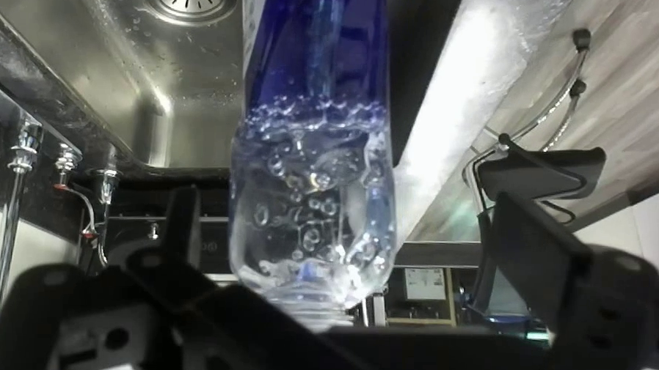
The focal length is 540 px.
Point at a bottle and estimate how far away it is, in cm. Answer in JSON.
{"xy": [312, 216], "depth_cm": 19.3}
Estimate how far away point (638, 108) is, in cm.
263.2
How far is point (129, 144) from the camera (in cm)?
82.0
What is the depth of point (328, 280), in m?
0.190
